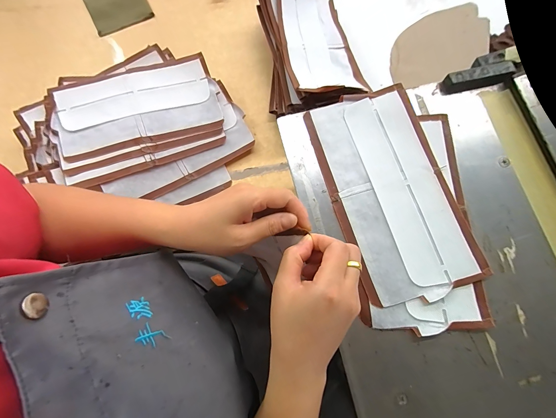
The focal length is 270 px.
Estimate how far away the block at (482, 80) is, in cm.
31.7
